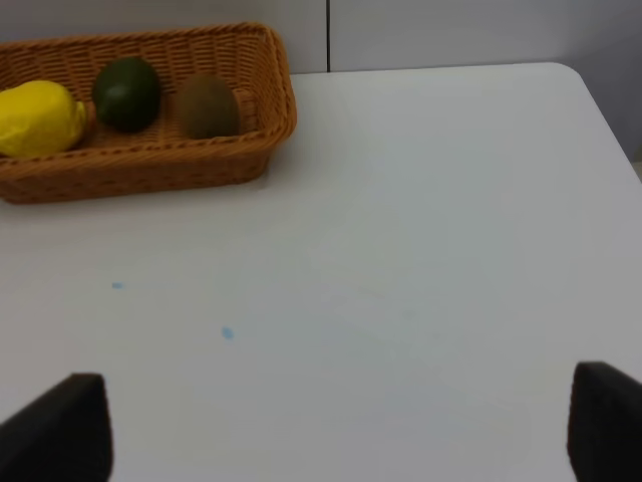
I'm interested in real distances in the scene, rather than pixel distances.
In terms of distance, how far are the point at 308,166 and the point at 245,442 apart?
27.8 centimetres

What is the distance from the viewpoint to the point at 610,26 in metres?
0.66

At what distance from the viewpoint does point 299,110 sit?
63.9 cm

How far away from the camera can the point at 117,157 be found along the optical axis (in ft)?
1.57

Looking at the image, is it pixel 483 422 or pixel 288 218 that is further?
pixel 288 218

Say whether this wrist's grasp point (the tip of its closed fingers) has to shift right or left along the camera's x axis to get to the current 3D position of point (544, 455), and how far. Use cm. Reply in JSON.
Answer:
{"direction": "right", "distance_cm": 13.6}

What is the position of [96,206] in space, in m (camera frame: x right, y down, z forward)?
(-0.199, -0.034, 0.541)

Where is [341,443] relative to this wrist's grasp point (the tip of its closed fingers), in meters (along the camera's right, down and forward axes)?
(0.008, 0.097, 0.272)

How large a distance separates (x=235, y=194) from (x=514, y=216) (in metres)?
0.25

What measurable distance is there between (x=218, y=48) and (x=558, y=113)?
357mm

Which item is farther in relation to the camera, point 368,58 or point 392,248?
point 368,58

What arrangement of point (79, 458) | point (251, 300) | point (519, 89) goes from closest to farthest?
1. point (79, 458)
2. point (251, 300)
3. point (519, 89)

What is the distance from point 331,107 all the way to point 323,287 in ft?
0.80

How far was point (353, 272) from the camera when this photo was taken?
488mm

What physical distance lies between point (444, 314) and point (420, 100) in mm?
281

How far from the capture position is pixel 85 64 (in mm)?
611

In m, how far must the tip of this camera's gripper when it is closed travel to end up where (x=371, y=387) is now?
0.31

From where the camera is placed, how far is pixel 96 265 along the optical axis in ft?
1.62

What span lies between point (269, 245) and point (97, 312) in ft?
0.47

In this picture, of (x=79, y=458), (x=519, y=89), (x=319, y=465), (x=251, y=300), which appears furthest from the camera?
(x=519, y=89)

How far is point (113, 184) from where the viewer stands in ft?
1.73

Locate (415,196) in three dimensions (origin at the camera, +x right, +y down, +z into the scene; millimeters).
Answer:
(86, -44, 549)

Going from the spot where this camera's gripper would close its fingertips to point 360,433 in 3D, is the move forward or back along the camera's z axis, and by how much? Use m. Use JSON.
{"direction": "forward", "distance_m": 0.276}

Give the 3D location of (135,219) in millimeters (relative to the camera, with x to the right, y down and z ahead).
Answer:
(-162, -22, 530)

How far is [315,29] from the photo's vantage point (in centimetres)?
64.1

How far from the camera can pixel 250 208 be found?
1.770ft

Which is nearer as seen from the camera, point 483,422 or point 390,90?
point 483,422
